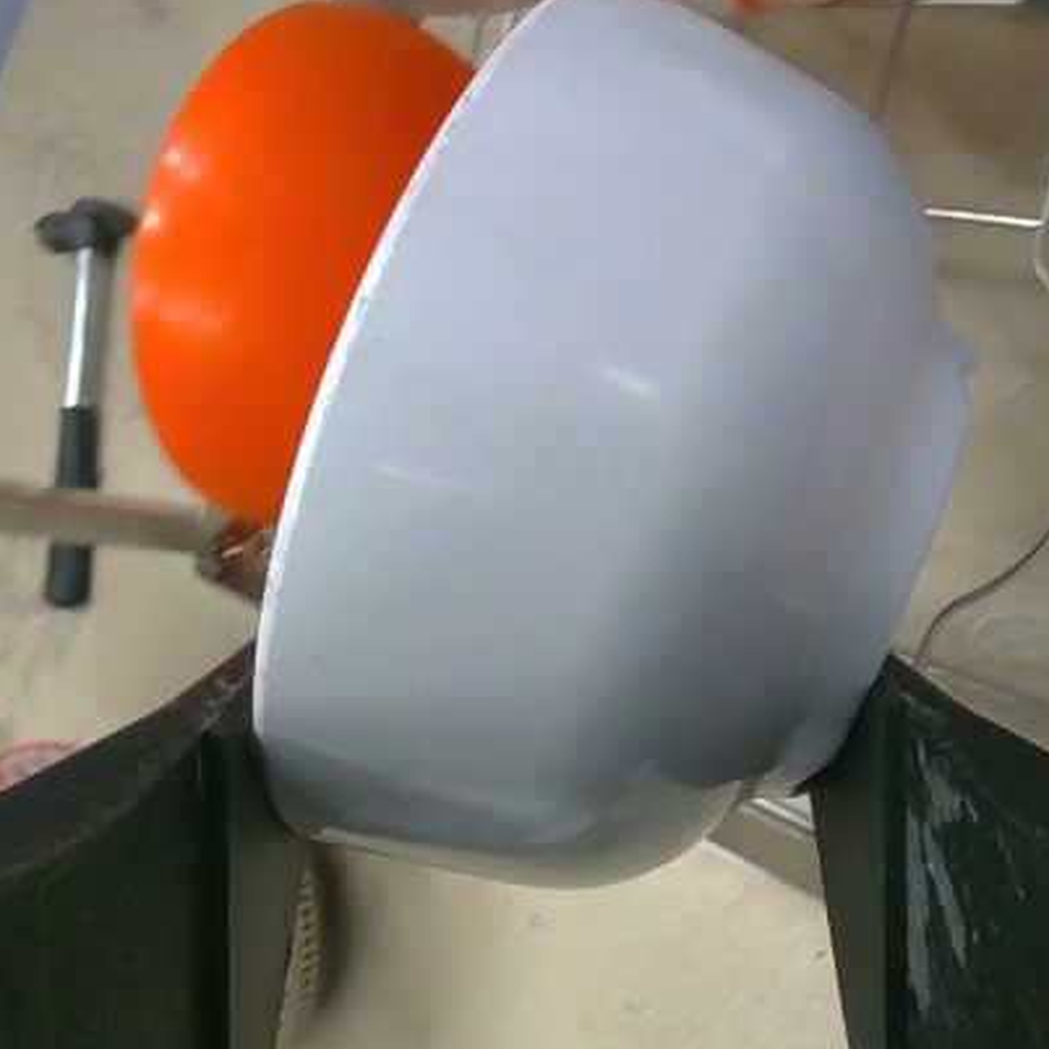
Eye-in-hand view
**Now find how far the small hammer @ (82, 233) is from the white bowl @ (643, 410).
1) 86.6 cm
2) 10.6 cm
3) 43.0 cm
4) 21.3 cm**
3

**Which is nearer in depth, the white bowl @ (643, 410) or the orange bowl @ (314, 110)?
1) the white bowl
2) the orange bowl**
1

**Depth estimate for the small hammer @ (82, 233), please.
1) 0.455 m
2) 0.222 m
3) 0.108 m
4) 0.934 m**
1

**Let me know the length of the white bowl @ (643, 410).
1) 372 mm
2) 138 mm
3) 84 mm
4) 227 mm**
3

